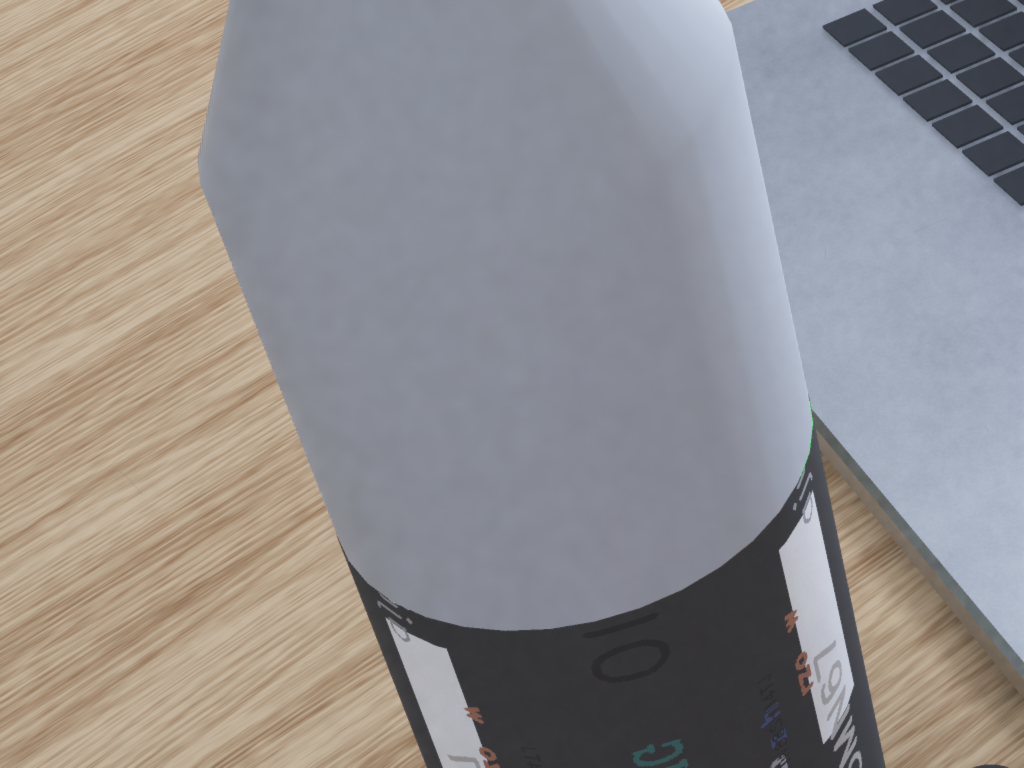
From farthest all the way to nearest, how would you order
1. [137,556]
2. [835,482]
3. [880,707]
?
[137,556], [835,482], [880,707]

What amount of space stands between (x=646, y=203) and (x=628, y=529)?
5.8 centimetres

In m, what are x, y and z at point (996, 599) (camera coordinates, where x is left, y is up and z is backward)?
(-0.117, -0.052, -0.561)

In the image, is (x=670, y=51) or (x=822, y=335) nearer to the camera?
(x=670, y=51)

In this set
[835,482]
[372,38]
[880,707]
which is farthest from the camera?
[835,482]

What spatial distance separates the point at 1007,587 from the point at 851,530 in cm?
5.6

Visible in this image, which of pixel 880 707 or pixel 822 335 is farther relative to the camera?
pixel 822 335

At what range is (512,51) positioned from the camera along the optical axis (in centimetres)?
33.1

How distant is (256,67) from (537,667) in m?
0.113

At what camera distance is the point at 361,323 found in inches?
13.71

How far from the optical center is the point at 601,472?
0.363m

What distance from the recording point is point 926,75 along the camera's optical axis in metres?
0.742

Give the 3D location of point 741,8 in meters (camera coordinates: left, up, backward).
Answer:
(-0.079, 0.130, -0.803)

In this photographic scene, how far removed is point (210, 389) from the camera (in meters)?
0.725

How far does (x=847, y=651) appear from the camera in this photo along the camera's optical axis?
1.408 ft

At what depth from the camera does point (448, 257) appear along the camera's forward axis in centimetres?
33.6

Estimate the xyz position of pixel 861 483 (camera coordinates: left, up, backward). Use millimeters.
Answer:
(-91, -26, -607)

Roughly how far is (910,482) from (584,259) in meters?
0.279

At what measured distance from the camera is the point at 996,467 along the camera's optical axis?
0.597 meters

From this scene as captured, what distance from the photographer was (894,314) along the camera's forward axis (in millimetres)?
654

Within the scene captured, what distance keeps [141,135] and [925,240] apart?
1.048ft

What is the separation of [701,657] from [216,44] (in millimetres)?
557

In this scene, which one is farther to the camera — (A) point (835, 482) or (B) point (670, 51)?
(A) point (835, 482)
